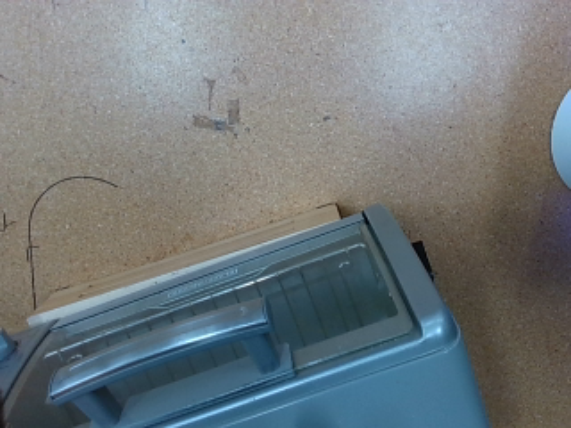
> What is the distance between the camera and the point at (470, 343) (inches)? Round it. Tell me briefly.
23 in from the camera.
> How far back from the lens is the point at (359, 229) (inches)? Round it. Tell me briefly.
Approximately 17 in.
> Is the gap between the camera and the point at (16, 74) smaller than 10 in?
no
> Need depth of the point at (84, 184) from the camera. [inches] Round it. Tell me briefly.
The camera is 21 in from the point at (84, 184).
